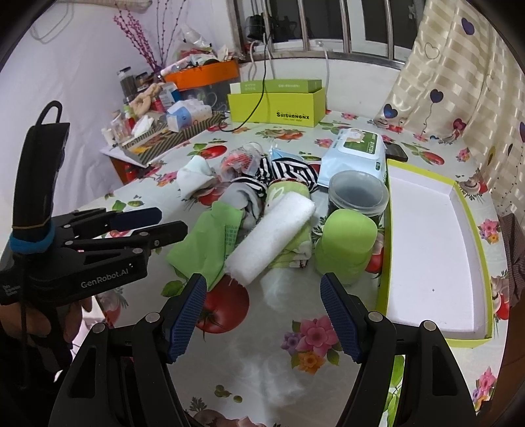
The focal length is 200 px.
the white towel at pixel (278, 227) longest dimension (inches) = 3.9
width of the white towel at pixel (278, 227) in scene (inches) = 1.3
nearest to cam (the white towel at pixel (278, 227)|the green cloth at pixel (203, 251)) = white towel
